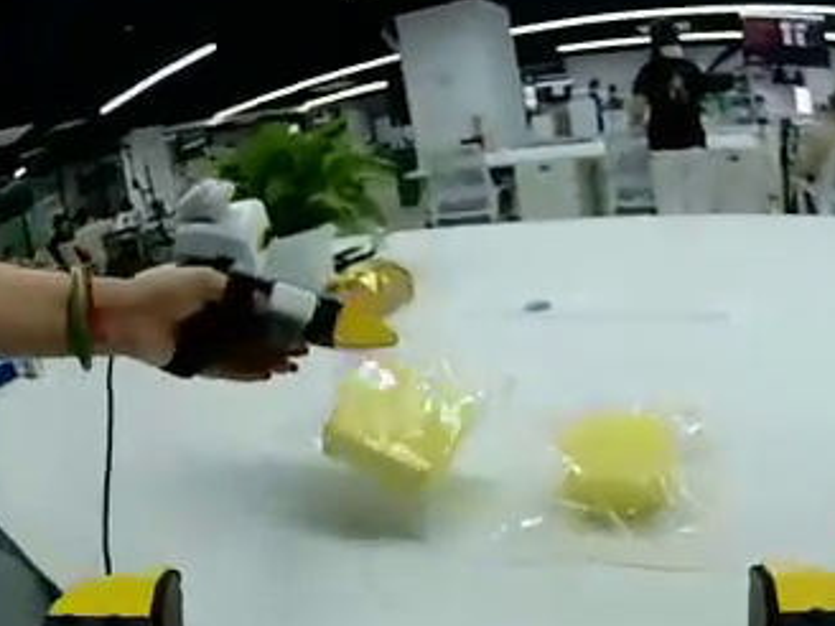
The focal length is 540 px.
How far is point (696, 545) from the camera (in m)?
0.289
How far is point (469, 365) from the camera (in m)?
0.589
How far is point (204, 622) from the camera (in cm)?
28.6
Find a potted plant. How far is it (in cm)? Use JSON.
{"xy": [311, 176], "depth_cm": 84.6}
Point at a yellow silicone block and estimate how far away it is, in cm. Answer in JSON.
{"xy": [400, 423], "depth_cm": 36.3}
